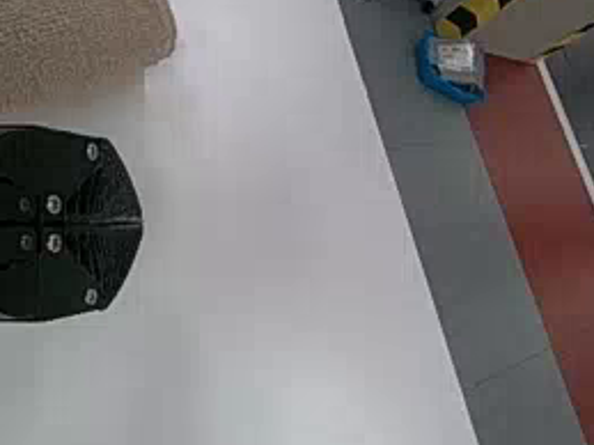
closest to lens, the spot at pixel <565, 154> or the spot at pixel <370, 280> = the spot at pixel <370, 280>
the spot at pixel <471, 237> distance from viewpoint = 1.8 m
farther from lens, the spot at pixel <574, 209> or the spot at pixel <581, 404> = the spot at pixel <574, 209>
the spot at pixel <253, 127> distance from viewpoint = 0.3 m
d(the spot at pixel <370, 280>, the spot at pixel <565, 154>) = 2.5 m
